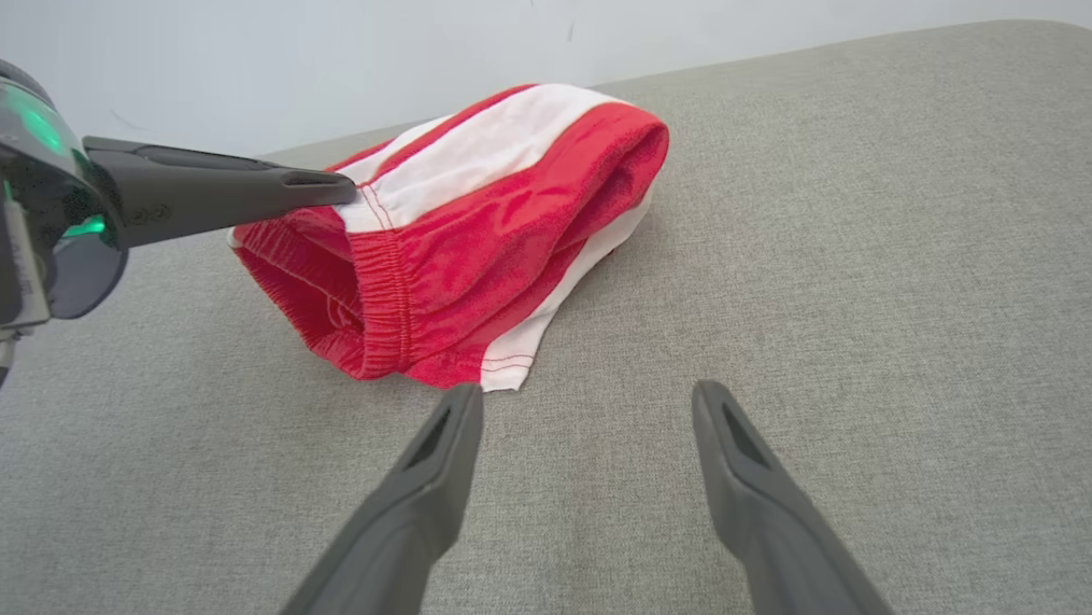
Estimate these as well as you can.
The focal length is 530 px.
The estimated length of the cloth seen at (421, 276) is 19 cm.
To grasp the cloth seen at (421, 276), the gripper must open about 11 cm.
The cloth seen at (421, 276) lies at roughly 21 cm from the camera.
